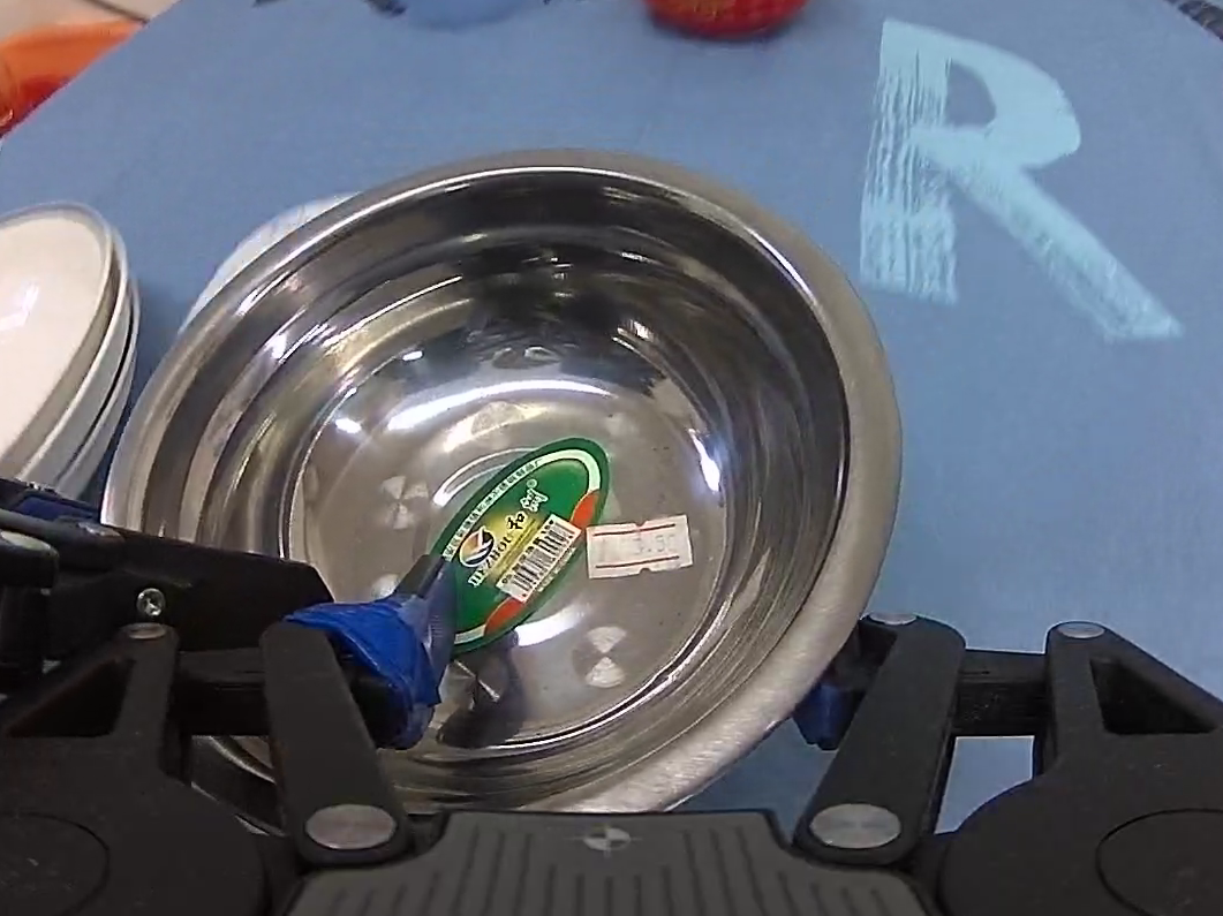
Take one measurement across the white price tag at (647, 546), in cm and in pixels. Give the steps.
True size: about 2.0 cm
Endpoints: (587, 554), (691, 541)
Size in pixels = sqrt((691 - 587)^2 + (554 - 541)^2) = 105 px
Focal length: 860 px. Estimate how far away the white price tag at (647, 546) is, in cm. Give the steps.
Distance from the camera = focal length * true size / size in pixels = 860 * 2.0 / 105 = 16.4 cm
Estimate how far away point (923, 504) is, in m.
0.218
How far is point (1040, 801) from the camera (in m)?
0.054
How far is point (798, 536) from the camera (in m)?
0.128
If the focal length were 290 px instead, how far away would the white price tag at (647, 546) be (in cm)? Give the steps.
Distance from the camera = focal length * true size / size in pixels = 290 * 2.0 / 105 = 5.5 cm
